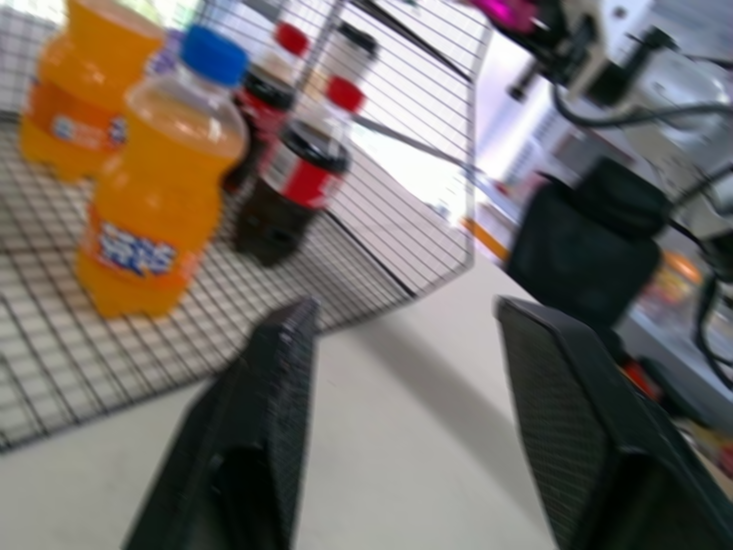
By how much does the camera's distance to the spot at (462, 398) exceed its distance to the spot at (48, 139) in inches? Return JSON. {"estimate_in": 4.1}
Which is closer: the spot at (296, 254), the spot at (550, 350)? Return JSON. {"estimate": "spot at (550, 350)"}
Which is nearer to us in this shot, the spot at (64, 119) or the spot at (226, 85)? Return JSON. {"estimate": "spot at (226, 85)"}
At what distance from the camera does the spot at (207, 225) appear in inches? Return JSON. {"estimate_in": 9.2}
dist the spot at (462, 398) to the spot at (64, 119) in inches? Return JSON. {"estimate_in": 13.8}
